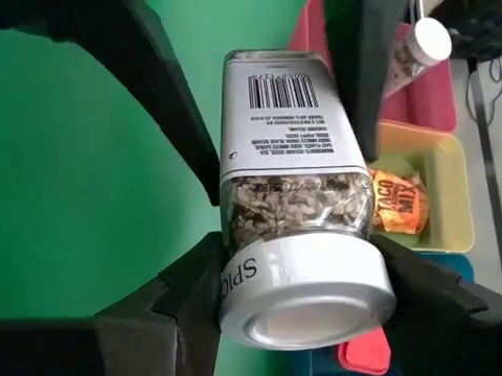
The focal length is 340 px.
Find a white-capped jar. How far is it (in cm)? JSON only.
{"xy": [309, 296], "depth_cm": 7.6}
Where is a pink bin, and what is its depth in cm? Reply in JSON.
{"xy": [420, 106], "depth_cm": 41.7}
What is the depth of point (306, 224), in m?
0.086
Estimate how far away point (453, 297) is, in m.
0.065
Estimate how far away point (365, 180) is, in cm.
9.6
